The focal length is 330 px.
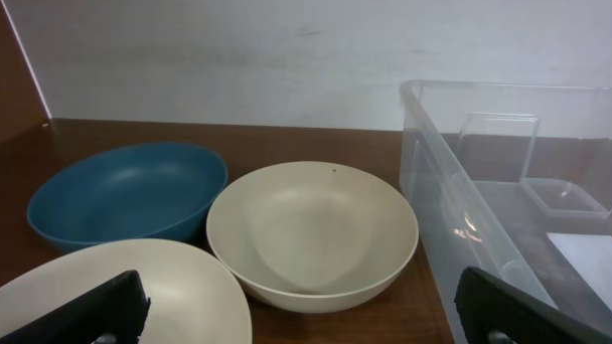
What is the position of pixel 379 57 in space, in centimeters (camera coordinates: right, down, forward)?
(12.6, -19.4, 55.5)

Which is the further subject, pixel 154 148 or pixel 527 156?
pixel 154 148

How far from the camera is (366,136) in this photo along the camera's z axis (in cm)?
59.5

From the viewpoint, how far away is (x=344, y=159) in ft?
1.70

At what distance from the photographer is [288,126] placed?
62.8cm

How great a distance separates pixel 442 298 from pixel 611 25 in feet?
1.77

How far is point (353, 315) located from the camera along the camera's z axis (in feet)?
0.91

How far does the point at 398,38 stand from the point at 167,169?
41.6 cm

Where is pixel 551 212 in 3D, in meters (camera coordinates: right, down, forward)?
(0.298, 0.050, 0.393)

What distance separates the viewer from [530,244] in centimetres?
34.6

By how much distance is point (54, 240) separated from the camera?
0.28 m

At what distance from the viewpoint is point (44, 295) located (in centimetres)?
24.2

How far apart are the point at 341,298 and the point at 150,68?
547mm

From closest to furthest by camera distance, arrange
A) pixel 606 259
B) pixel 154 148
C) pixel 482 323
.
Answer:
pixel 482 323 < pixel 606 259 < pixel 154 148

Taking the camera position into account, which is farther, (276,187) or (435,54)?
(435,54)

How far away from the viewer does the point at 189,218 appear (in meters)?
0.32

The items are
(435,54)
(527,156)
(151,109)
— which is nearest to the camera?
(527,156)

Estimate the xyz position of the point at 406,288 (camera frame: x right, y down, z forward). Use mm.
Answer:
(93, 108, 302)

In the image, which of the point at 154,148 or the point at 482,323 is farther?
the point at 154,148

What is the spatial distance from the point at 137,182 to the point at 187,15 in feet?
0.97

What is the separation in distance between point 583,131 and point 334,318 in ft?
1.17

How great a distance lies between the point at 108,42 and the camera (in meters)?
0.57

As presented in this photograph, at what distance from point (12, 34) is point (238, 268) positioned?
2.064ft
